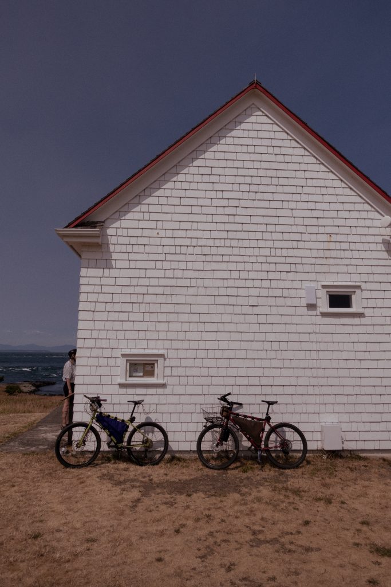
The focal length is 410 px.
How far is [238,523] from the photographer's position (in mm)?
5027

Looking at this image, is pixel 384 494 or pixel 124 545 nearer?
pixel 124 545

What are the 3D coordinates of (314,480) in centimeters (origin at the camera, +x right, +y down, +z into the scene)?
(196, 308, 672)

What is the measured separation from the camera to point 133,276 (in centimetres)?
826

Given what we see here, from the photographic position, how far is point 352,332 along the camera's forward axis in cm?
837

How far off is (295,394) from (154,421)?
2.81 metres

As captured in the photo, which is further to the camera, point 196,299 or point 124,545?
point 196,299

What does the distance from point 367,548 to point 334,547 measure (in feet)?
1.15

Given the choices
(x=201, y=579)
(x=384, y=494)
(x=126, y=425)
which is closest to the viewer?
(x=201, y=579)

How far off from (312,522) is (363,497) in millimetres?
1347

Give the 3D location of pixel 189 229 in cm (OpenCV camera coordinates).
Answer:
(-12, -134, 848)

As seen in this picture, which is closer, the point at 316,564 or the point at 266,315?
the point at 316,564

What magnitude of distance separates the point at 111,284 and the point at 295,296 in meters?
3.75

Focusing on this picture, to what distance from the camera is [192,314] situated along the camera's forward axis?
26.9 feet

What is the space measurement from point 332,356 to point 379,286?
1800mm

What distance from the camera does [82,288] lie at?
8109mm

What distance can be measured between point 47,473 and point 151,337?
2.94 m

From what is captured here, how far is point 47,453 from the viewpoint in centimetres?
797

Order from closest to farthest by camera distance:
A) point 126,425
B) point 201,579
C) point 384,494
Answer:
point 201,579, point 384,494, point 126,425

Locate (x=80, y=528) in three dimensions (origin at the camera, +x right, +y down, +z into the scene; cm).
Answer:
(-137, 279, 486)

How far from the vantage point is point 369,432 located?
8.09 metres

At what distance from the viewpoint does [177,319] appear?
8.16m

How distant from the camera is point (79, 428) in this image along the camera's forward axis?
25.3 feet
